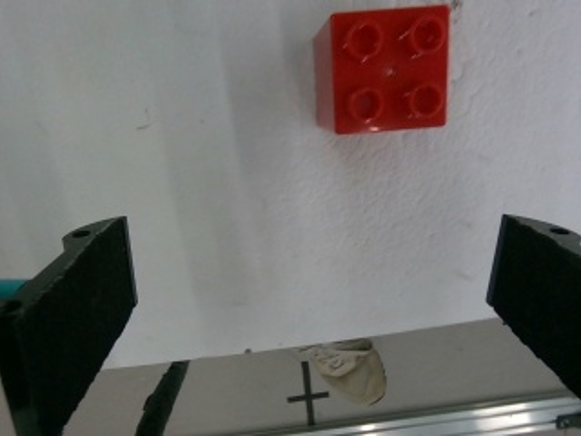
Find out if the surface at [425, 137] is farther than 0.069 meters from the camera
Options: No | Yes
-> Yes
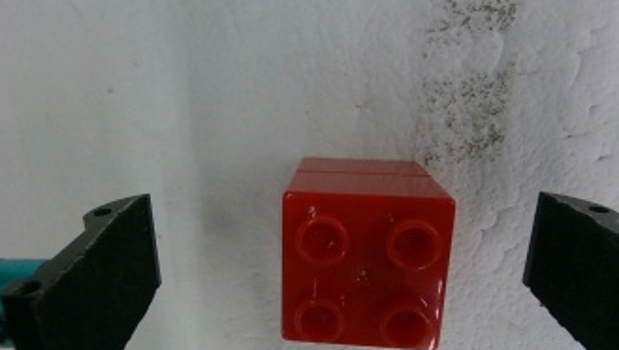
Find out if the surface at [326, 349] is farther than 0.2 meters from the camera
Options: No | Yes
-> No
